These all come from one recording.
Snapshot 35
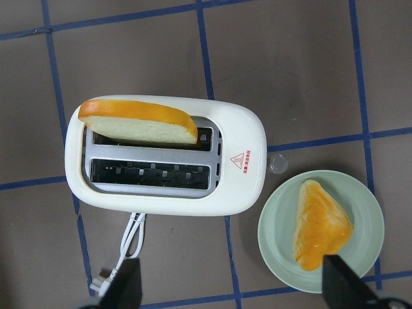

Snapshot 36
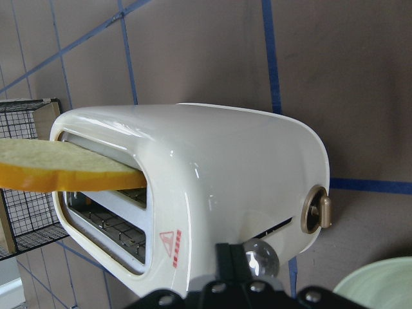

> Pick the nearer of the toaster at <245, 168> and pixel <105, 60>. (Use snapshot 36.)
toaster at <245, 168>
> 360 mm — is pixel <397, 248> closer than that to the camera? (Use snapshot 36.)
yep
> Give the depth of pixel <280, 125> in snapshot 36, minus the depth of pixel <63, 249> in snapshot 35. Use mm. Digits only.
-274
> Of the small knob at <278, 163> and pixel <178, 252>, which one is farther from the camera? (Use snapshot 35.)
pixel <178, 252>
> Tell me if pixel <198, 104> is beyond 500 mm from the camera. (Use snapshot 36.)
nope
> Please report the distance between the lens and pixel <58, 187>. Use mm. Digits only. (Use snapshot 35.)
497
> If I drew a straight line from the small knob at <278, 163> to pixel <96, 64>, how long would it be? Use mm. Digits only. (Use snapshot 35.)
330
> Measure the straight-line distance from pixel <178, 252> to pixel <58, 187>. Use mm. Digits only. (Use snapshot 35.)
228
